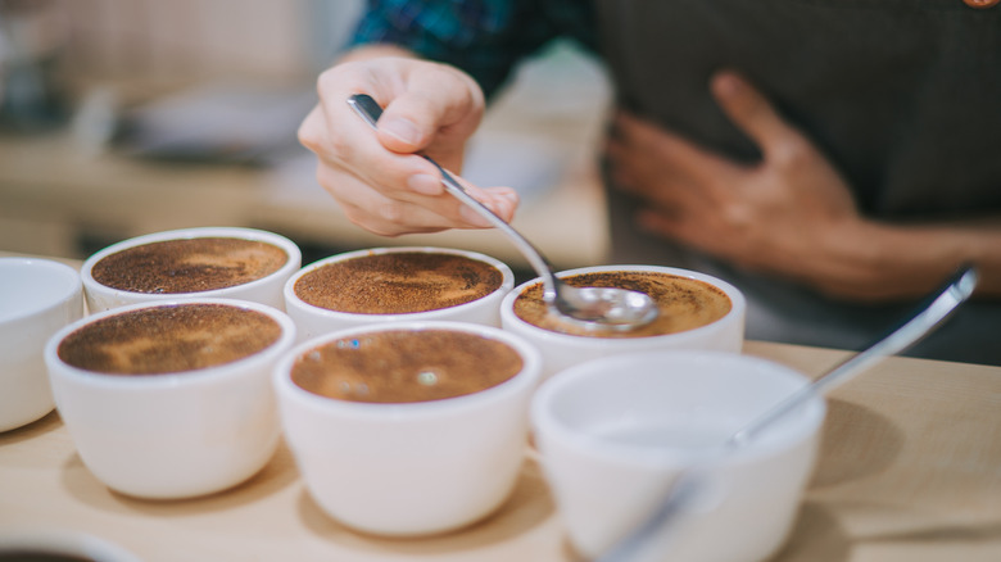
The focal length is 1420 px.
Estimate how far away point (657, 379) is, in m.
0.536
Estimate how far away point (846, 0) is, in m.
0.811
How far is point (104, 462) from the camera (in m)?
0.549
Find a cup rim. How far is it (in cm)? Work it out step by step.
Location: (669, 454)
Endpoints: (530, 408), (823, 413)
Apparent size = sqrt((823 - 530)**2 + (413 - 408)**2) = 293 px
Physical size ~ 10.1 cm
Depth = focal length * physical size / apparent size = 1420 * 10.1 / 293 = 48.9 cm
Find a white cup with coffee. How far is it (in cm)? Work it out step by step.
Location: (408, 421)
Endpoints: (282, 429), (526, 413)
Apparent size = sqrt((526 - 282)**2 + (429 - 413)**2) = 245 px
Physical size ~ 8.9 cm
Depth = focal length * physical size / apparent size = 1420 * 8.9 / 245 = 51.6 cm
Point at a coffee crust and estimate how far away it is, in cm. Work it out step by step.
Location: (404, 366)
Endpoints: (291, 371), (520, 361)
Apparent size = sqrt((520 - 291)**2 + (371 - 361)**2) = 229 px
Physical size ~ 8.8 cm
Depth = focal length * physical size / apparent size = 1420 * 8.8 / 229 = 54.6 cm
